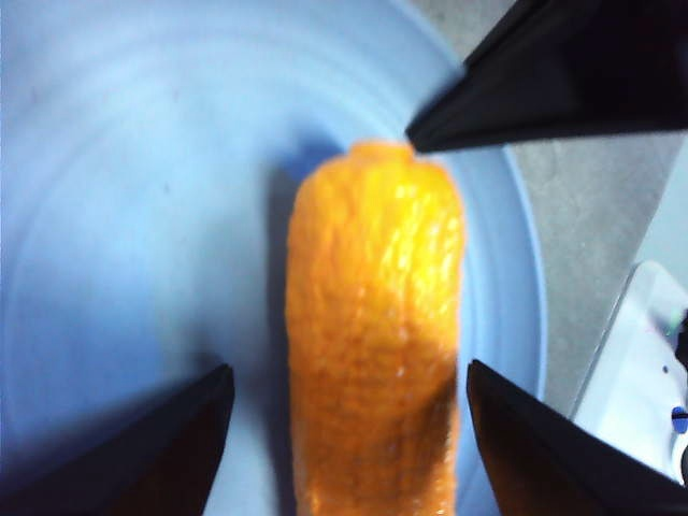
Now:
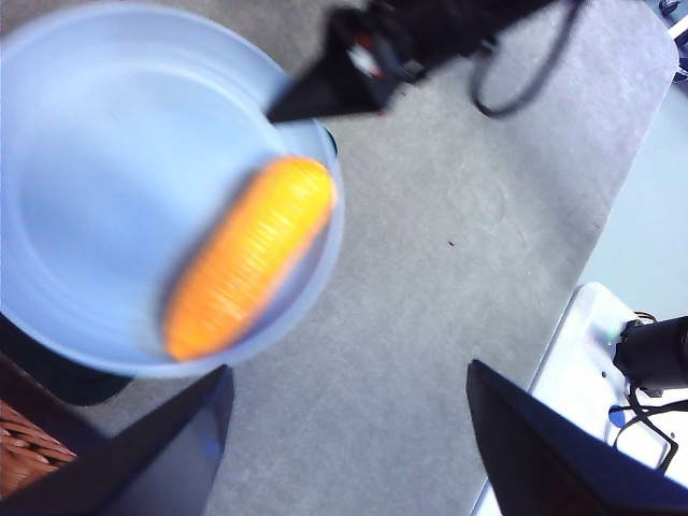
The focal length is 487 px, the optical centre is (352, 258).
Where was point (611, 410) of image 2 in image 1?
[674, 414]
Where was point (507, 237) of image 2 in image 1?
[559, 200]
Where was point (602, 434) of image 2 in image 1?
[664, 441]
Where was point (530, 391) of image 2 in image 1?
[585, 388]
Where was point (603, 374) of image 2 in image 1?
[665, 369]
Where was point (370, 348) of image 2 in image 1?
hidden
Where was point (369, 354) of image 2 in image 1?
hidden
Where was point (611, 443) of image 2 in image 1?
[673, 452]
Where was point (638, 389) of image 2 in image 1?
out of view
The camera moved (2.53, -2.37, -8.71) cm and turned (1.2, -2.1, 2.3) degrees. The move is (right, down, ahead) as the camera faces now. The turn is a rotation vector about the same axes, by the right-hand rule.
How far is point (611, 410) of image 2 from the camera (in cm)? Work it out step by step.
Same point in image 1: (674, 414)
Lens distortion: small
Corrected for the turn = (674, 414) rotated by (-1.2, 2.1, -2.3) degrees = (709, 416)
Disparity in x = 709 - 611 = 98 px
Pixels from centre = 709 - 352 = 357 px
Depth = (focal length · move right - pixels from centre · move ahead) / disparity = (487 · 2.53 - 357 · (-8.71)) / 98 = (1232.11 - (-3109.47)) / 98 = 4341.58 / 98 = 44.3 cm
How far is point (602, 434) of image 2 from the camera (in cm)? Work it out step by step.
Same point in image 1: (664, 441)
Lens distortion: small
Corrected for the turn = (664, 441) rotated by (-1.2, 2.1, -2.3) degrees = (700, 444)
Disparity in x = 700 - 602 = 98 px
Pixels from centre = 700 - 352 = 348 px
Depth = (focal length · move right - pixels from centre · move ahead) / disparity = (487 · 2.53 - 348 · (-8.71)) / 98 = (1232.11 - (-3031.08)) / 98 = 4263.19 / 98 = 43.5 cm
